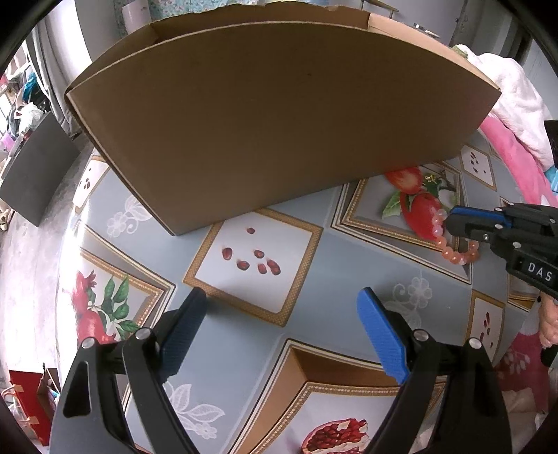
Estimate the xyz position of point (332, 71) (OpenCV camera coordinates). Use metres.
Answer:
(0.020, -0.061, 0.061)

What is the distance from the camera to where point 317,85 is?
0.066m

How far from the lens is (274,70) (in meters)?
0.056

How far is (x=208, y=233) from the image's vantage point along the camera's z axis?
13.6cm

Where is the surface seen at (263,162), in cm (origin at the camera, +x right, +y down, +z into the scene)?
(-0.8, -3.6, 10.0)

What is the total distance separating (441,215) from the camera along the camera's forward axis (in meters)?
0.145

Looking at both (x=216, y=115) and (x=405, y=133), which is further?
(x=405, y=133)

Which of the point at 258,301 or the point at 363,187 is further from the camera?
the point at 363,187

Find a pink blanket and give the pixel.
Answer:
(509,147)

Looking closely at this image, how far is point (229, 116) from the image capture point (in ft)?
0.226

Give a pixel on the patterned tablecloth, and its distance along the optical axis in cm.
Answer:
(335,265), 12.9 cm

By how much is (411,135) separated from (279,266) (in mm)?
124

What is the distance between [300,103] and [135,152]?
6.8 centimetres

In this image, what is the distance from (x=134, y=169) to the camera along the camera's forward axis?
0.072m

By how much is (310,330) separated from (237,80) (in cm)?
12.3

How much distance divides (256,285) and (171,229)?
6.4 cm

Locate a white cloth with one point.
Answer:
(520, 101)

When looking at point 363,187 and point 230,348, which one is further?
point 363,187

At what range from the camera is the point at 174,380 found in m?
0.096

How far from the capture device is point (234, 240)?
13.4cm
